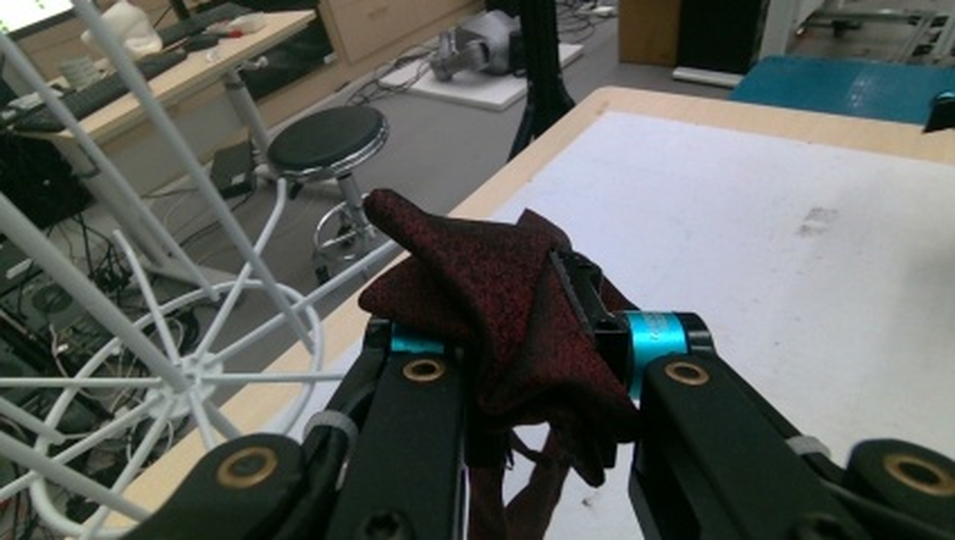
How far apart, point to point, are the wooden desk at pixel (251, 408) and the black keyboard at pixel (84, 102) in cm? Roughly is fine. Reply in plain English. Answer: 116 cm
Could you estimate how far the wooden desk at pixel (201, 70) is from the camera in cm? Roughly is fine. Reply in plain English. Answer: It's about 124 cm away.
